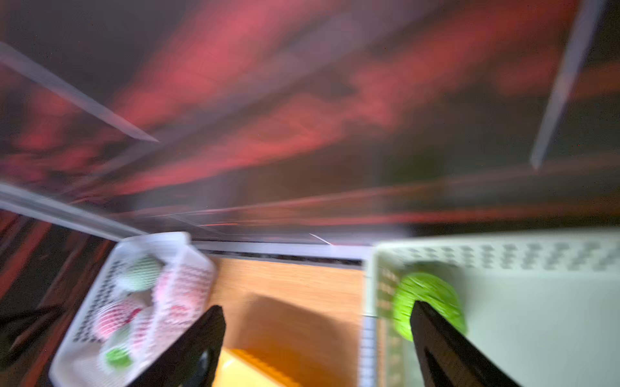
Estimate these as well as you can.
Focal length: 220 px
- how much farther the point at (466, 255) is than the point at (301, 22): 0.13 meters
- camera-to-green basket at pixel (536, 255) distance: 0.18 meters
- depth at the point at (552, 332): 0.19 meters
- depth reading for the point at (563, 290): 0.20 meters
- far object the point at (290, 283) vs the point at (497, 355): The point at (290, 283)
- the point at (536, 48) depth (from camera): 0.08 meters
